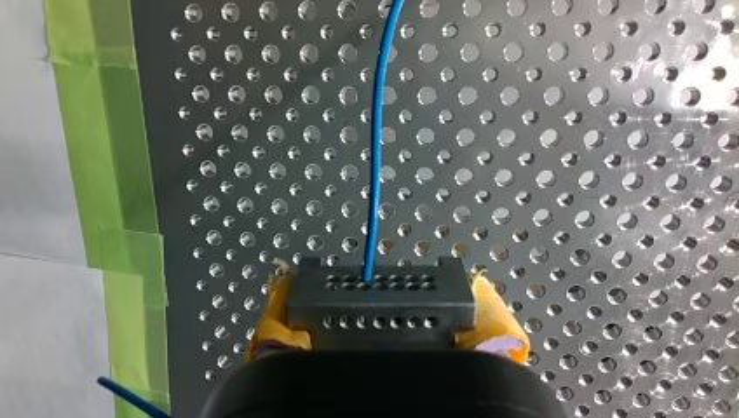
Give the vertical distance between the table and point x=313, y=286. 16.1 centimetres
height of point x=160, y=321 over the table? 0.0 centimetres
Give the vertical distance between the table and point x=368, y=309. 16.6 centimetres
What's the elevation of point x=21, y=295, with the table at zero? 0.0 centimetres
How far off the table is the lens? 27.0 centimetres
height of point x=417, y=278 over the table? 15.4 centimetres
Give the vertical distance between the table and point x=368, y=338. 16.5 centimetres
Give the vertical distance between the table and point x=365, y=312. 16.6 centimetres
